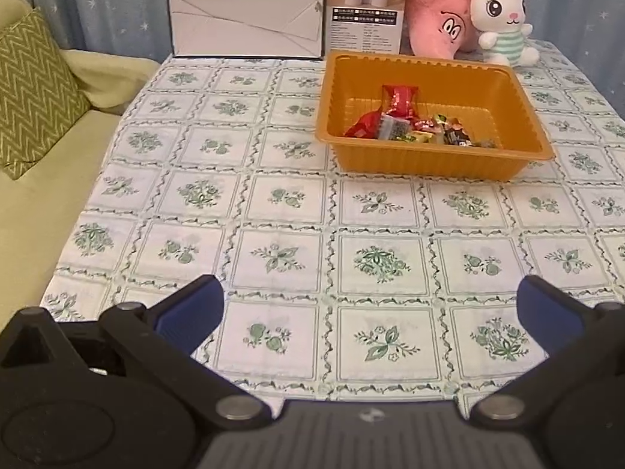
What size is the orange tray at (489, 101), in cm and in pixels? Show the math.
Actual span ≈ 27.1 cm
Edge pixels: (318, 110), (540, 122)
Apparent span = √((540 − 318)² + (122 − 110)²) = 222 px
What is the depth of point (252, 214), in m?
0.459
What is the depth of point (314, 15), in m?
0.697
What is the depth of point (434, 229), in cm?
46.6
